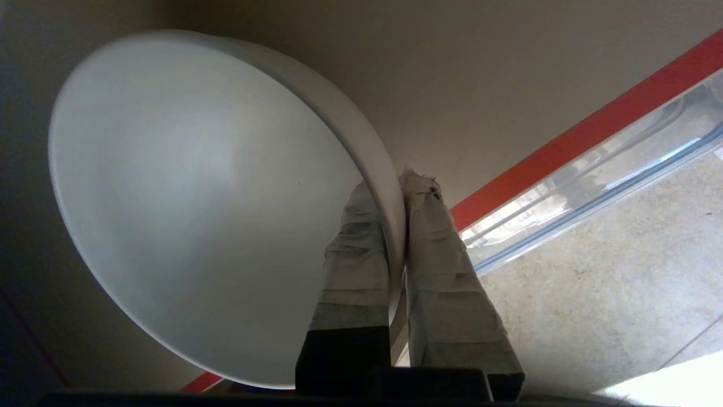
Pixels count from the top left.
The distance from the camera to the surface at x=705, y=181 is 47.6 centimetres.
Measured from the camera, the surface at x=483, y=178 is 13.9 centimetres away.
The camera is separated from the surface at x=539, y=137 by 12.7 centimetres.
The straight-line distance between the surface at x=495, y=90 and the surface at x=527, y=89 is 1.0 centimetres.
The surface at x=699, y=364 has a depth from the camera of 54.0 centimetres.
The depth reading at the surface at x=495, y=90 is 12.7 centimetres.
